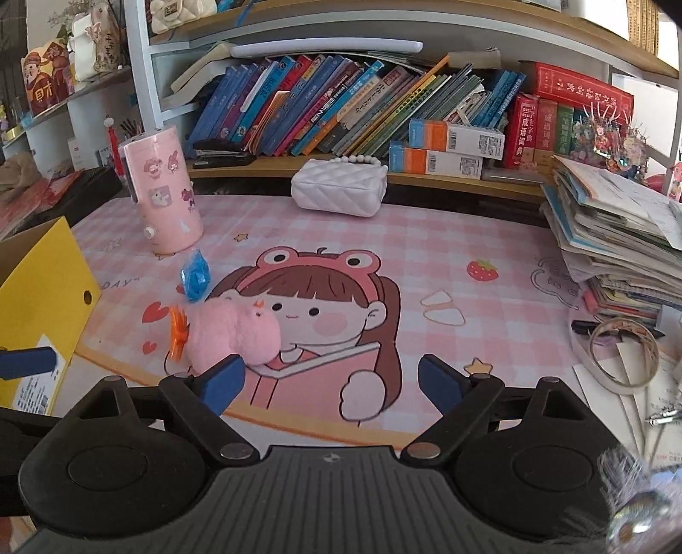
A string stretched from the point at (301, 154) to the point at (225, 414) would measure forty-eight centimetres.
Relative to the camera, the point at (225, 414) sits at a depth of twenty-two centimetres.
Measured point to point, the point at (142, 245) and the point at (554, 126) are seventy-two centimetres apart.
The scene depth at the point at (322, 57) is forty-three centimetres.
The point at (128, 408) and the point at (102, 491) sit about three centimetres from each other.
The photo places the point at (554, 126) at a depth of forty-one centimetres.
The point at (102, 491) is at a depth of three centimetres.
